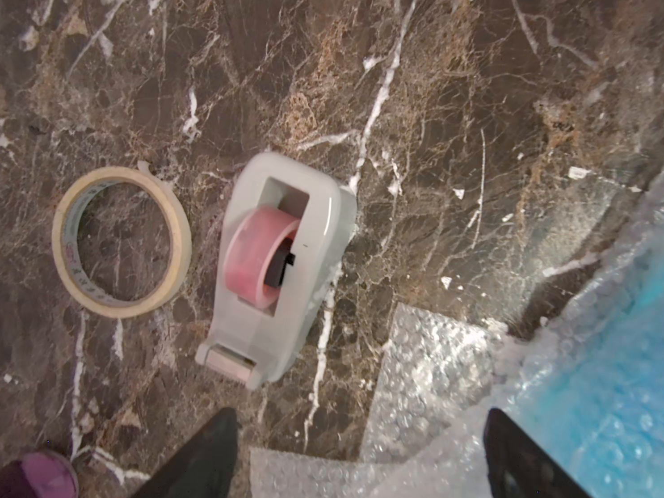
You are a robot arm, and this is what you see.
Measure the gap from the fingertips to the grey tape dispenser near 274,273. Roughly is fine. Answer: 3 inches
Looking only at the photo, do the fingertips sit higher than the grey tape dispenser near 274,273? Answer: no
